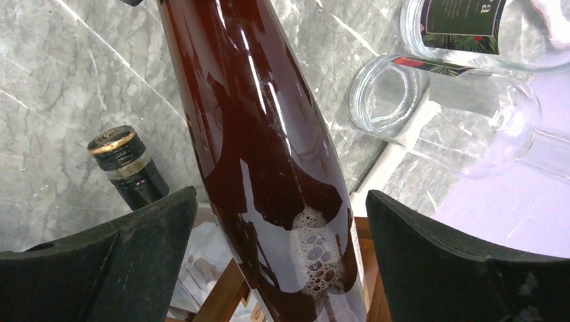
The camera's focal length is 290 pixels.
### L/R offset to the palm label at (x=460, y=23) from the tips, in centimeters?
To be in line with the palm label at (x=460, y=23), the fingertips should slide 15.4 cm right.

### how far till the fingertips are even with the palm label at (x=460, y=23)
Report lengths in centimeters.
For the fingertips to be even with the palm label at (x=460, y=23), the arm must advance 17.4 cm.

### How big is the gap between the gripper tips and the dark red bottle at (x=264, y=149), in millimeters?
The dark red bottle at (x=264, y=149) sits 35 mm from the gripper's fingertips.

